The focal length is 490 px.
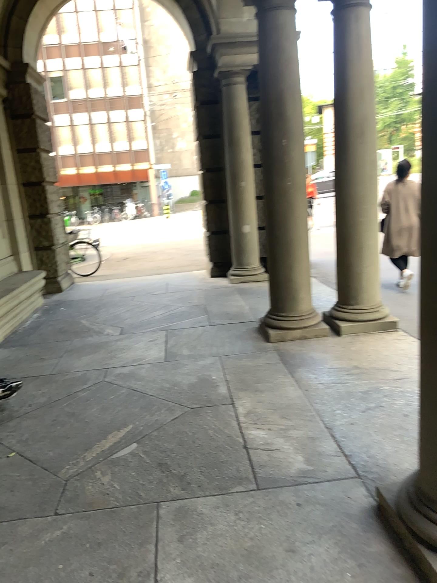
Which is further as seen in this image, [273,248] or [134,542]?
[273,248]

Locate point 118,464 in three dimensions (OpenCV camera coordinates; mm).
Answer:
(-544, 985, 2668)

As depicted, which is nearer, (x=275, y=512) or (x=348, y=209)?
(x=275, y=512)

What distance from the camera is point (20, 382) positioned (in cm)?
394

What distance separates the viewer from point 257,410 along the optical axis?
10.5ft

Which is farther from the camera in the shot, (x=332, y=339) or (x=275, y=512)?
(x=332, y=339)

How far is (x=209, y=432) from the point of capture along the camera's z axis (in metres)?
2.94

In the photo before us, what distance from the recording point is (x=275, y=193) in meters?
4.44

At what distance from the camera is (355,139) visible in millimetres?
4453

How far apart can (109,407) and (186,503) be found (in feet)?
4.14

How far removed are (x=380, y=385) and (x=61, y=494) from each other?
2200 millimetres

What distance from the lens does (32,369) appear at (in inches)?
168

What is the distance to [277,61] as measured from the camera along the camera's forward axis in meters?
4.22

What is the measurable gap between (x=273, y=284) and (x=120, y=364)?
1606 millimetres

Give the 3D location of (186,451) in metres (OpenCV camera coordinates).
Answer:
(-0.17, 0.94, 2.75)

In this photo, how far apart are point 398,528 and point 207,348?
8.84 ft

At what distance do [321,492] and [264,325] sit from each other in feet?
7.91

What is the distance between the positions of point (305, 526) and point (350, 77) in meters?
3.72

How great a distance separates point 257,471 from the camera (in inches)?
98.8

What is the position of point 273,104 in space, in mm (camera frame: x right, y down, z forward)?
(487, -1577, 4254)

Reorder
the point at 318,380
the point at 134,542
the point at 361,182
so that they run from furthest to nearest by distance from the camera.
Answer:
1. the point at 361,182
2. the point at 318,380
3. the point at 134,542

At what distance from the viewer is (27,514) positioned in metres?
2.31

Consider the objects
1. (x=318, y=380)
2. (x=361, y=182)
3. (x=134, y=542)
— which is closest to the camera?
(x=134, y=542)
